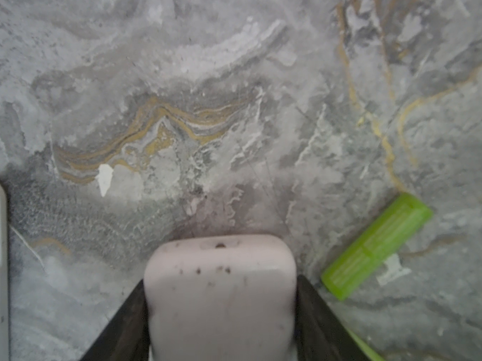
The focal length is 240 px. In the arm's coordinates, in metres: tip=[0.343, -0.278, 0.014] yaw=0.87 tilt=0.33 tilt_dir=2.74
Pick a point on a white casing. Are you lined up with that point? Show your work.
White casing: pixel (220, 285)
Going straight down, the gripper lands at: (219, 293)
Gap right in the picture ≈ 0.002 m
Gap up in the picture ≈ 0.013 m
Picture right, in the arm's axes = (cos(yaw), sin(yaw)) = (cos(0.87), sin(0.87)) = (0.645, 0.764)
Picture up, in the arm's axes = (-sin(yaw), cos(yaw)) = (-0.764, 0.645)
Move = gap right · picture right + gap up · picture up = 0.002 · (0.645, 0.764) + 0.013 · (-0.764, 0.645) = (-0.009, 0.010) m
Target = tip + move = (0.343, -0.278) + (-0.009, 0.010) = (0.334, -0.268) m
Distance to move = √((-0.009)² + 0.010²) = 0.013 m
Lined up (within 0.02 m)? 0.013 < 0.02, so yes
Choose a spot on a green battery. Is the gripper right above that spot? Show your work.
Green battery: pixel (407, 214)
Going straight down, the gripper lands at: (219, 293)
Gap right in the picture ≈ 0.064 m
Gap up in the picture ≈ 0.034 m
Picture right, in the arm's axes = (cos(yaw), sin(yaw)) = (cos(0.87), sin(0.87)) = (0.645, 0.764)
Picture up, in the arm's axes = (-sin(yaw), cos(yaw)) = (-0.764, 0.645)
Move = gap right · picture right + gap up · picture up = 0.064 · (0.645, 0.764) + 0.034 · (-0.764, 0.645) = (0.015, 0.071) m
Target = tip + move = (0.343, -0.278) + (0.015, 0.071) = (0.358, -0.207) m
Distance to move = √(0.015² + 0.071²) = 0.073 m
Lined up (within 0.02 m)? 0.073 ≥ 0.02, so no
